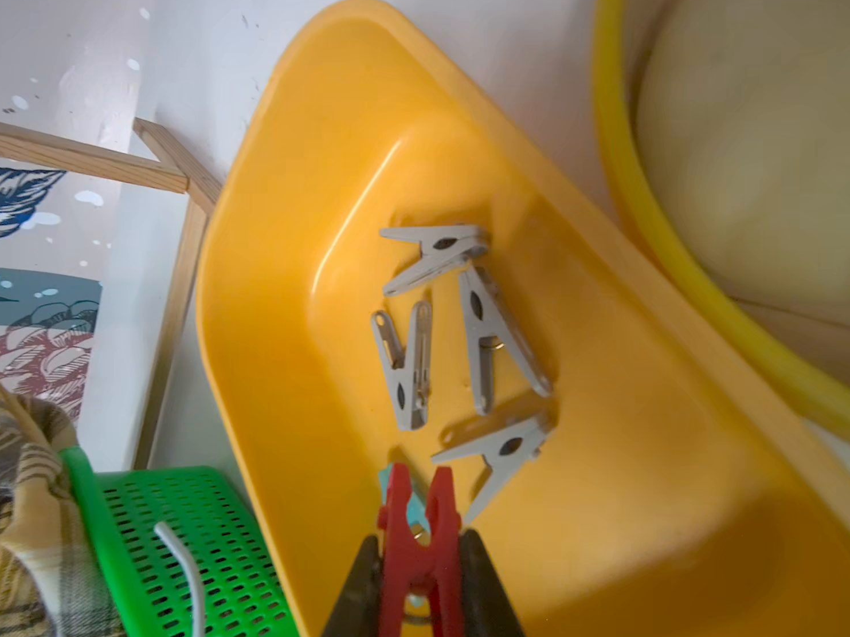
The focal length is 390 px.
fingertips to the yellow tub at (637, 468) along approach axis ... 0.036 m.
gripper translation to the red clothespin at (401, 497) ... 0.004 m left; 0.009 m up; 0.007 m forward.
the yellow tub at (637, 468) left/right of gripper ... Right.
